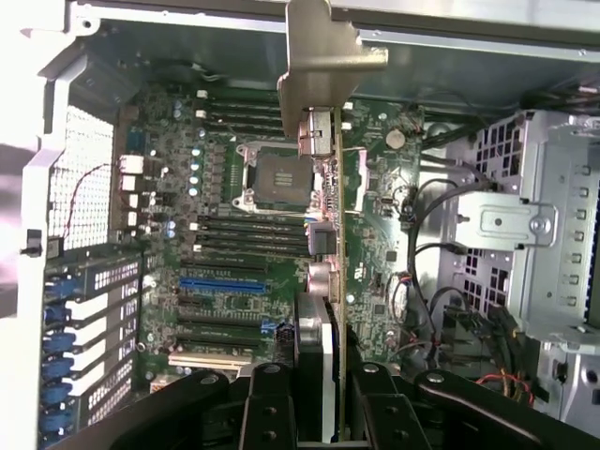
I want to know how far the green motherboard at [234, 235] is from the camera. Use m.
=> 0.389 meters
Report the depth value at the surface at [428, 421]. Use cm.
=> 9.6 centimeters
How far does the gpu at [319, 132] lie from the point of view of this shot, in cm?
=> 12.3 centimeters
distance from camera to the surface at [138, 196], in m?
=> 0.377 meters
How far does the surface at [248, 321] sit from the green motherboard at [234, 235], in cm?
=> 9.2 centimeters
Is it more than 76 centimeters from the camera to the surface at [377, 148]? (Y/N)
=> N
